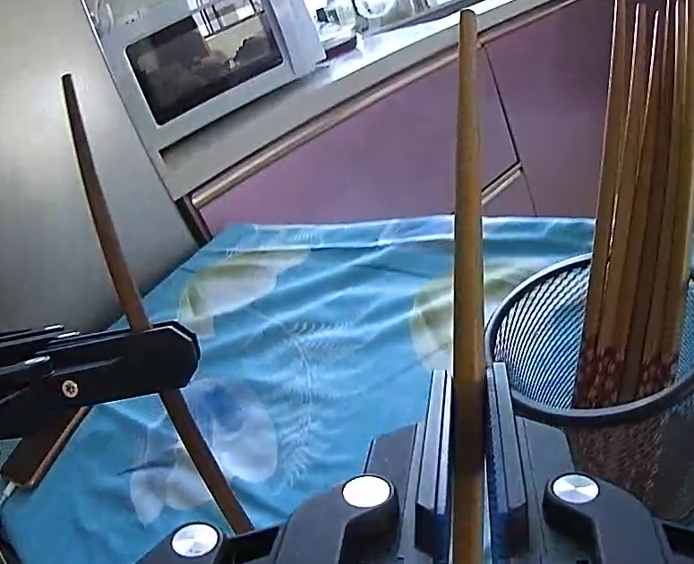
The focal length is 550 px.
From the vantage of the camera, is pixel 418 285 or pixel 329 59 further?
pixel 329 59

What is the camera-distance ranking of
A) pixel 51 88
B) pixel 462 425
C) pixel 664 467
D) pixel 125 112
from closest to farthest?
pixel 462 425
pixel 664 467
pixel 51 88
pixel 125 112

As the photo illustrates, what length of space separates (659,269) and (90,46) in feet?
2.239

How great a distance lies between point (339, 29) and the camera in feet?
4.738

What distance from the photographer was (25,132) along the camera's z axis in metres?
0.574

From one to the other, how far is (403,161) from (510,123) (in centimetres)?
35.3

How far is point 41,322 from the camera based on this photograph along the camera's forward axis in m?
0.615

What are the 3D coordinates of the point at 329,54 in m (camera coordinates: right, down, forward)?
(-0.059, -0.544, 1.250)

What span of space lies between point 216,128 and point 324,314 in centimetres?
66.0

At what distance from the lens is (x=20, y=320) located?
0.598 metres

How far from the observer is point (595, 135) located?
1.458 m

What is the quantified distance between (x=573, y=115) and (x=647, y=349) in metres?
1.383

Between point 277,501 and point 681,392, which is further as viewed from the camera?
point 277,501

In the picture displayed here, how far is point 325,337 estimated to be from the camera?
426mm

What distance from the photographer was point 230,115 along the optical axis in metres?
1.052

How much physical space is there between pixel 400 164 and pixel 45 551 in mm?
893

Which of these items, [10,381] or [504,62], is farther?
[504,62]

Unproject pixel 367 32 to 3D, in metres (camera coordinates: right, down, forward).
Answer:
(0.038, -0.736, 1.517)

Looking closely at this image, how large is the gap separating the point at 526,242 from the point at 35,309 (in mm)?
574

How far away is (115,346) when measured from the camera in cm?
15.7

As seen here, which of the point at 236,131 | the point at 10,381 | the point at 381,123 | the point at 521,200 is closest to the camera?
the point at 10,381

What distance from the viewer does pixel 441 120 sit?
1084 millimetres

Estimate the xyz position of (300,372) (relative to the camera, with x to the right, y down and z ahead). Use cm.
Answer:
(-3.5, 6.6, 40.2)
